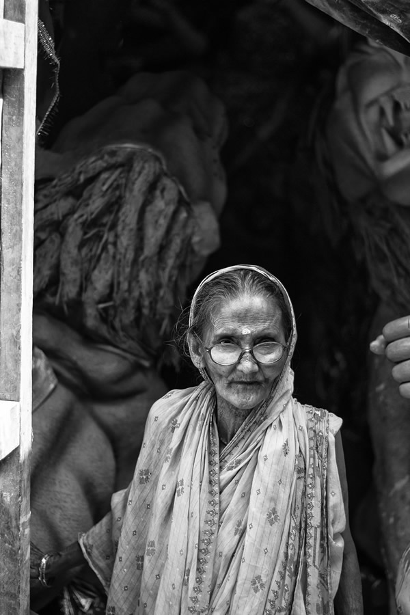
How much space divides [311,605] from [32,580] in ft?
3.50

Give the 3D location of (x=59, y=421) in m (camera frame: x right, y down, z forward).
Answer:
(-0.74, 0.58, 3.62)

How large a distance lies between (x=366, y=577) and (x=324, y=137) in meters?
2.31

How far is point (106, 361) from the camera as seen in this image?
12.5ft

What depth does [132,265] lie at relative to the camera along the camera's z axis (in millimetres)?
3818

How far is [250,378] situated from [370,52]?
2.10 metres

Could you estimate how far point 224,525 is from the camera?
216 centimetres

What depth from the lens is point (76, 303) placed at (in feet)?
12.3

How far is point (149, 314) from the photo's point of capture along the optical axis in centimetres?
388

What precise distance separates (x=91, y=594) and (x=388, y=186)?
2.42 m

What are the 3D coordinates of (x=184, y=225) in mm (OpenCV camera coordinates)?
(-115, -454, 3891)

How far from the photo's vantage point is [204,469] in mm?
2219

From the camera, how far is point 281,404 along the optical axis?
2.26 metres

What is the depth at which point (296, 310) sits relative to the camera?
3.92 m

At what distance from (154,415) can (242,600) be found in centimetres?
68

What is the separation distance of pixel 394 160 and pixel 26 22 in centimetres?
206

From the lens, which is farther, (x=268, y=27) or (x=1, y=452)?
(x=268, y=27)

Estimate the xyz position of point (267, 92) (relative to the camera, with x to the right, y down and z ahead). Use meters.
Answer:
(0.34, -1.17, 3.84)

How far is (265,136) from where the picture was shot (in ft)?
12.8

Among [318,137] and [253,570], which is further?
[318,137]

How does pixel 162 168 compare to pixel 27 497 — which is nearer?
pixel 27 497
